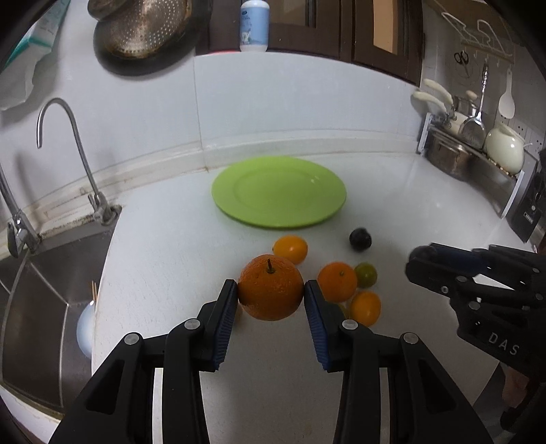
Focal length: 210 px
Need the closer of pixel (102, 326) and pixel (324, 104) to the camera.
pixel (102, 326)
Looking at this photo, what's the depth of pixel (268, 157), in cm? Roughly is fine.
41 cm
How far is pixel (243, 387) from where the picture was taken, in cm? Roughly is fine.
14 cm
the depth at pixel (151, 341), in cm? Roughly is fine.
7 cm
